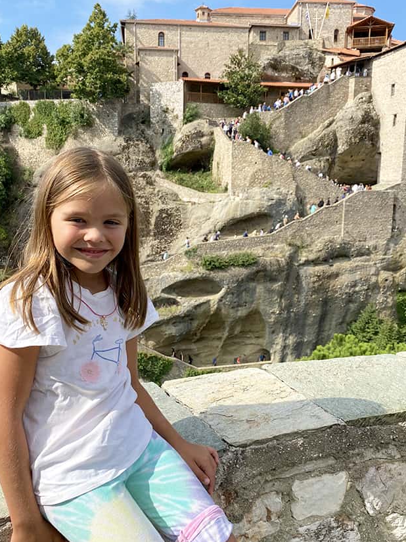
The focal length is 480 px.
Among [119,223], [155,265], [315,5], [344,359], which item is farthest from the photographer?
[315,5]

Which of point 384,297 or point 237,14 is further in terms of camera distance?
point 237,14

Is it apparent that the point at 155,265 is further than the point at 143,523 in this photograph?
Yes

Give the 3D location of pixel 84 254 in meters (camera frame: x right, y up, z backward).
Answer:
(-0.40, 0.06, -1.64)

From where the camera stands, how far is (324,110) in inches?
964

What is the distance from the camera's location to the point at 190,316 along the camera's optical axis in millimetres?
18613

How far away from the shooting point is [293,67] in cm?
2936

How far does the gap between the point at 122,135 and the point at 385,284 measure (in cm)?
1582

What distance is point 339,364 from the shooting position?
9.37ft

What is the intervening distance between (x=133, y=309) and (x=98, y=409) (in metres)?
0.40

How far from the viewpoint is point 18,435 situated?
1.46m

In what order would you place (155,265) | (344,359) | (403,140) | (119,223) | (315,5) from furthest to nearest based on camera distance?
1. (315,5)
2. (403,140)
3. (155,265)
4. (344,359)
5. (119,223)

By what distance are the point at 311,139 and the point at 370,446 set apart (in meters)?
23.3

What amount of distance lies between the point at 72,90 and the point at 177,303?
15.3 m

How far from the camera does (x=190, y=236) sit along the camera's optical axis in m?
21.3

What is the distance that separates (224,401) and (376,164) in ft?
79.8

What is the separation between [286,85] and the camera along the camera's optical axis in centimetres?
2750

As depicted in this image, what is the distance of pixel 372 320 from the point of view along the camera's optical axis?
67.7ft

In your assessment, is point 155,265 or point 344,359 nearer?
point 344,359

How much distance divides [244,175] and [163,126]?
278 inches

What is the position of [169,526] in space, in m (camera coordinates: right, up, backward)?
(-0.10, -0.81, -1.51)

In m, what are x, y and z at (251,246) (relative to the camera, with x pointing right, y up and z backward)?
(1.93, 0.99, -19.18)

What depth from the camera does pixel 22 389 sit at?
146cm
